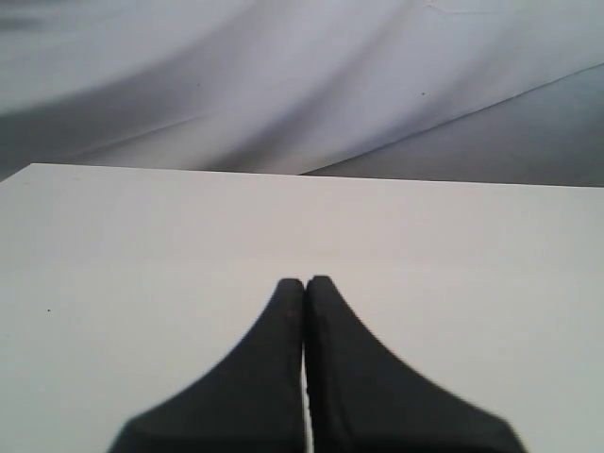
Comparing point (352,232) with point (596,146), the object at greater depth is point (596,146).
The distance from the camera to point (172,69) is 89.2cm.
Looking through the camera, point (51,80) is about 91.5cm away.
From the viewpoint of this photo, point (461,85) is 88.7cm away.
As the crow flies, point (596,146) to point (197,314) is 88.2cm.
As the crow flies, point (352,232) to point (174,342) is 25.1cm.
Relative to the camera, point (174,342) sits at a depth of 39.3cm.
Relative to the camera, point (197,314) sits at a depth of 42.3cm.
